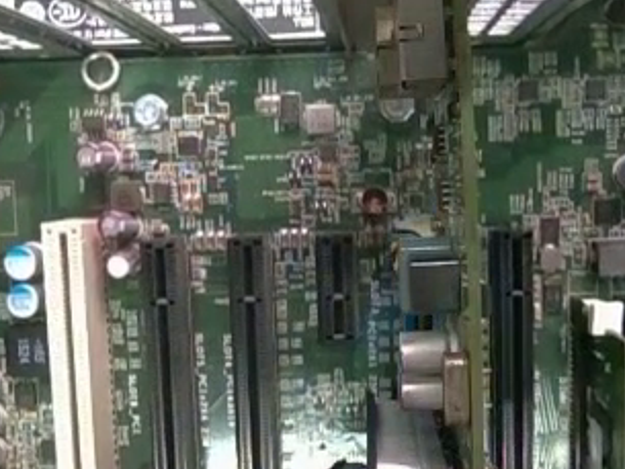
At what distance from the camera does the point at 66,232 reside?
18.5 cm

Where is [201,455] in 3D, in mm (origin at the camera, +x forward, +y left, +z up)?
(198, 27, -54)

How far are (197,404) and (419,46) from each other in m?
0.113

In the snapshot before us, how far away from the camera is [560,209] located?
0.618 feet

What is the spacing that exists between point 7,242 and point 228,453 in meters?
0.074

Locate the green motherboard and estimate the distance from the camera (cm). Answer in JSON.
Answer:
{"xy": [244, 152], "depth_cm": 19.3}

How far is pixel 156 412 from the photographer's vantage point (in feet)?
0.648

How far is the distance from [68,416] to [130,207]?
5.1cm

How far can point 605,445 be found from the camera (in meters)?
0.172

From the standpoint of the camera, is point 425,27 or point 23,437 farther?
point 23,437

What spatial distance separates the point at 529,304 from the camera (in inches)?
7.25

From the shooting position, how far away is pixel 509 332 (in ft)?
0.608

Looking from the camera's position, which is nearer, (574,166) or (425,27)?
(425,27)

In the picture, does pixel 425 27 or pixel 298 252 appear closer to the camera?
pixel 425 27

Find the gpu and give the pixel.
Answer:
(460, 234)

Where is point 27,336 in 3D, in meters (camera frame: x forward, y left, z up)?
(0.197, 0.068, -0.024)

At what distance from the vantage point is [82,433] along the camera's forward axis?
18.9 centimetres

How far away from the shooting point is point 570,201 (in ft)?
0.617

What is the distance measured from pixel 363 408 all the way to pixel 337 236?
0.143ft
